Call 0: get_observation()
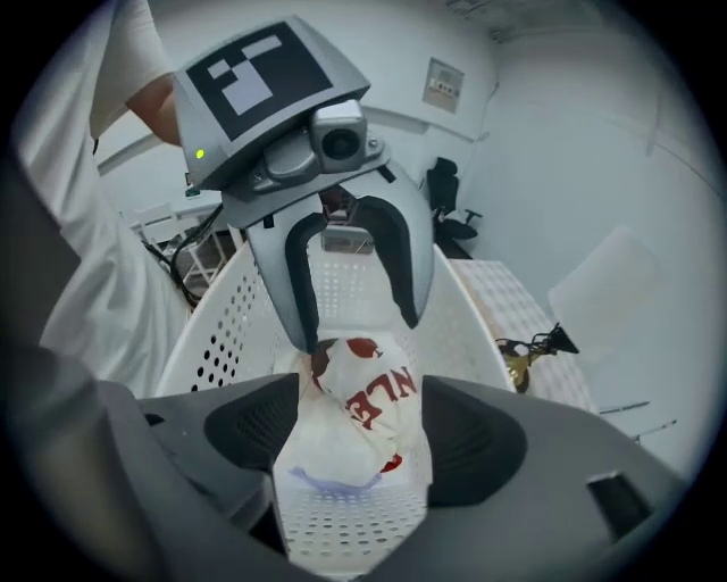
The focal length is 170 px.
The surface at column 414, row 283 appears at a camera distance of 4.7 inches.
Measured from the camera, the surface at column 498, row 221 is 60.4 inches away.
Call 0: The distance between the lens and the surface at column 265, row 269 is 4.2 inches.
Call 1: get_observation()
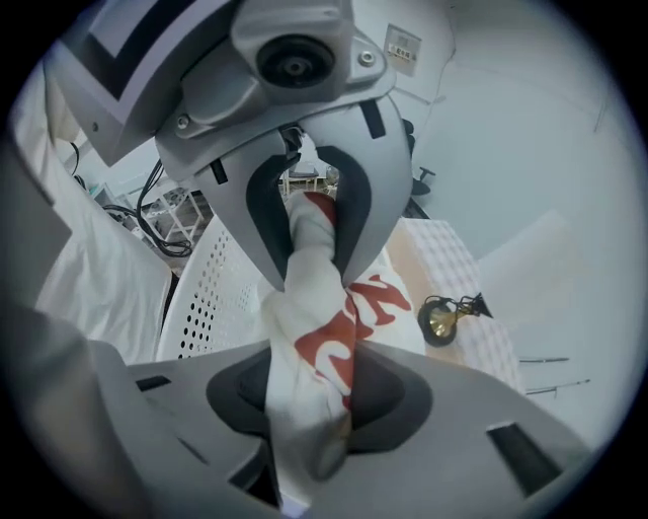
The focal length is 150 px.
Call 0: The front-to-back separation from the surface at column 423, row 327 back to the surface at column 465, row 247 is 71.6 inches.
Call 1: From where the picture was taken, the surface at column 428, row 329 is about 12.8 inches away.
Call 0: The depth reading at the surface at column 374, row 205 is 4.4 inches.
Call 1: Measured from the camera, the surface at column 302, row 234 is 3.9 inches away.
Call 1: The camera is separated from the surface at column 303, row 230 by 3.9 inches.
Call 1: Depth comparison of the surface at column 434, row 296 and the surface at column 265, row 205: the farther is the surface at column 434, row 296.
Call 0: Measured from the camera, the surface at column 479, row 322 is 5.8 inches away.
